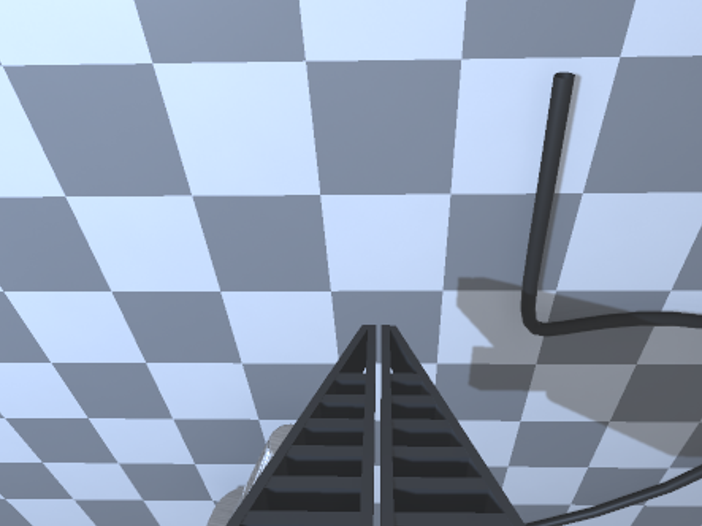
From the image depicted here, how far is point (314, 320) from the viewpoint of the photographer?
184mm

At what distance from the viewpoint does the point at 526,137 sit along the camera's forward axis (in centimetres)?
13.0

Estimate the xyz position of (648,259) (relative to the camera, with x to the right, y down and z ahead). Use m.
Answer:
(0.102, -0.001, 0.155)

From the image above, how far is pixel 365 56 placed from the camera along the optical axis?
0.394 feet

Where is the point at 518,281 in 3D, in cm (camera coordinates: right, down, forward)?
(6.0, 0.6, 16.5)

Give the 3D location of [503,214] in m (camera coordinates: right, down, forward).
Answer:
(0.049, -0.016, 0.148)

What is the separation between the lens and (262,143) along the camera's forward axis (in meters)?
0.138

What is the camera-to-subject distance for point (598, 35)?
0.367 ft

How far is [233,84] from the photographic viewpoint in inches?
5.03

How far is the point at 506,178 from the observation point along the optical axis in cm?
13.9

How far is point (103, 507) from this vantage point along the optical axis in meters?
0.298

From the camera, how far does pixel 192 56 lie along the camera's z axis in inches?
4.87
